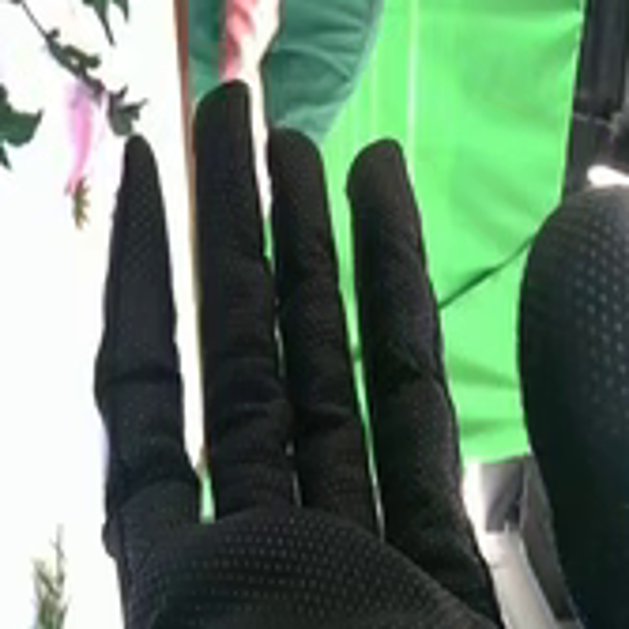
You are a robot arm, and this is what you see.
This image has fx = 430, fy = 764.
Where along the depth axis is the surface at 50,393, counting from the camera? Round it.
Around 0.2 metres.
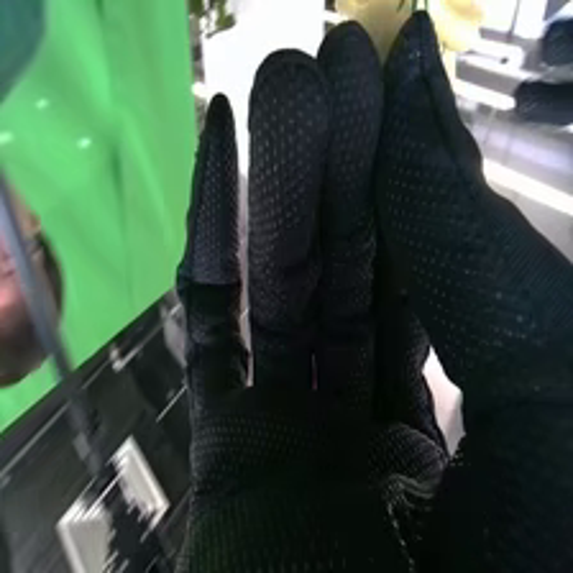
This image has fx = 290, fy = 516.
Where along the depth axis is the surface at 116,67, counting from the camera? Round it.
Around 1.1 metres.
